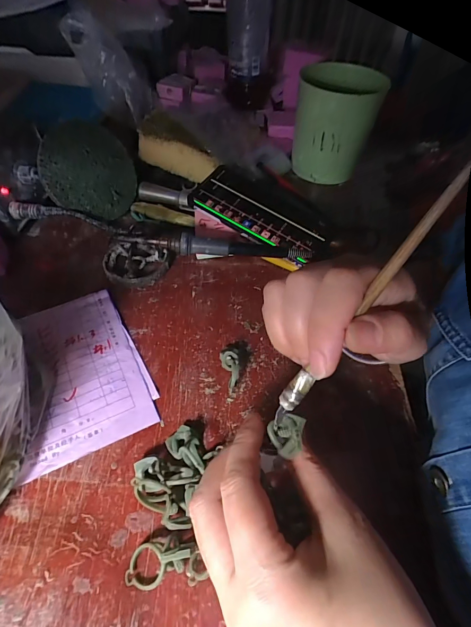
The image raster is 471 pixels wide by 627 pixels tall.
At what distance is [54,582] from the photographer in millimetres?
202

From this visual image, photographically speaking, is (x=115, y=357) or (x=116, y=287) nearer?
(x=115, y=357)

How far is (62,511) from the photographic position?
8.88 inches

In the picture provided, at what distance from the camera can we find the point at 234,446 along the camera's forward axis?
17.8 cm

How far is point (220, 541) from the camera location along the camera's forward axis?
0.157 metres

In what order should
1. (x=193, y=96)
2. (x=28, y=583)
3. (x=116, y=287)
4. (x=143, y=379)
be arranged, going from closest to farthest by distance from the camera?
1. (x=28, y=583)
2. (x=143, y=379)
3. (x=116, y=287)
4. (x=193, y=96)

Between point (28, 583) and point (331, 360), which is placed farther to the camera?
point (28, 583)

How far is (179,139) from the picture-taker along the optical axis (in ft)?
1.468

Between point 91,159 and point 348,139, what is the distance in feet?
1.098

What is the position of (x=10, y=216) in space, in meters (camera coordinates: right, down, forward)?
(-0.243, -0.105, 0.367)

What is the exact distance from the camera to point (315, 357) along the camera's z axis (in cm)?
16.2

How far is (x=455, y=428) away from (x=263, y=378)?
14.1 cm

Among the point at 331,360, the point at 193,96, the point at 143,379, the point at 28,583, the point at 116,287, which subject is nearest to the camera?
the point at 331,360

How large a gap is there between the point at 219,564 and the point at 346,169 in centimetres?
51.0

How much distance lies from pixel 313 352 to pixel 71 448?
197 mm

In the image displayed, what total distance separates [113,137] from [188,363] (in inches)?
11.57

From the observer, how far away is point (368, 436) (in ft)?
0.926

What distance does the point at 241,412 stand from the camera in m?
0.275

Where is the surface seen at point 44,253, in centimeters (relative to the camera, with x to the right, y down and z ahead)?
(-21.2, -6.7, 37.7)

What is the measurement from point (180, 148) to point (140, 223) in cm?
11.4

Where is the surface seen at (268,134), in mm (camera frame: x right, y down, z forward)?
(54, -298, 566)

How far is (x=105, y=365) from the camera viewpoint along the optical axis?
0.294m

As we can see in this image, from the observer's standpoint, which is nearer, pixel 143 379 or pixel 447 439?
pixel 447 439
